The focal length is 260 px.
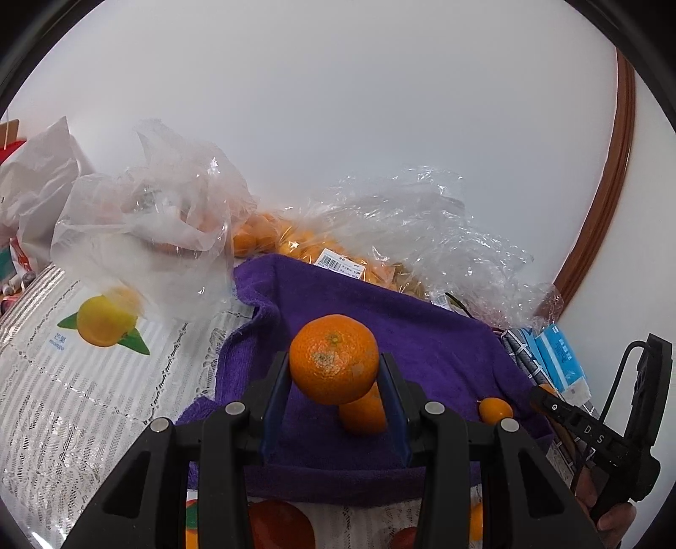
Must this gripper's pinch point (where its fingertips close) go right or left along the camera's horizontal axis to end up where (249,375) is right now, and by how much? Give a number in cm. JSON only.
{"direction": "left", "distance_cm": 4.7}

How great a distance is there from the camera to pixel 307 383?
0.10m

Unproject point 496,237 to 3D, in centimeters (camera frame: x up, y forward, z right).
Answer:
(11.5, 44.5, 33.1)

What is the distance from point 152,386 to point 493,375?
1.230 feet

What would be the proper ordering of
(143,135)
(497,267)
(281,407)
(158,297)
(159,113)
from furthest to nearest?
(497,267) > (159,113) > (158,297) > (143,135) > (281,407)

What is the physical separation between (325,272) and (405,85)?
320 millimetres

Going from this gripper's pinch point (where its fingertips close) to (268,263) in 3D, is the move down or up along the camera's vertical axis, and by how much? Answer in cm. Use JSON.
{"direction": "up", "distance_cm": 6.3}

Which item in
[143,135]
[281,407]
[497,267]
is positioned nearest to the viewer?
[281,407]

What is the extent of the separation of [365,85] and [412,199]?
19.8cm

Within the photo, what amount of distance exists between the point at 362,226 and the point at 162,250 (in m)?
0.27

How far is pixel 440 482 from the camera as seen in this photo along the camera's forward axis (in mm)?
47

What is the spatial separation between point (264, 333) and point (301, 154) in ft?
0.93

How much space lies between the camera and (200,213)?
165 mm

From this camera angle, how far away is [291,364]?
0.360 feet

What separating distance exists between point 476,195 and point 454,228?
0.08 m

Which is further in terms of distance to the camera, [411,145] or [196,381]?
[411,145]

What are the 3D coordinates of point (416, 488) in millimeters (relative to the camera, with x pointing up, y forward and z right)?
(-118, 118, 50)

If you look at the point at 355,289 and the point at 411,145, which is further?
the point at 411,145

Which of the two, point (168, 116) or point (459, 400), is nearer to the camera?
point (459, 400)

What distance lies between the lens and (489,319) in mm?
383

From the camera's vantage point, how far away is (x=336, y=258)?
1.068 ft

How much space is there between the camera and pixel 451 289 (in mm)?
380

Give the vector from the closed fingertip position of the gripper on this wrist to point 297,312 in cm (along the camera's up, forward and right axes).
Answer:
(1.6, 11.7, -3.4)

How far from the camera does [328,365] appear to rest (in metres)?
0.10

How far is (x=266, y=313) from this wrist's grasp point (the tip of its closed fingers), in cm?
5.9

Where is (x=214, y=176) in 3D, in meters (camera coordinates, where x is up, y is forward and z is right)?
(0.083, 0.156, -0.084)

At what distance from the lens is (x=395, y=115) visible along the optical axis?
0.32m
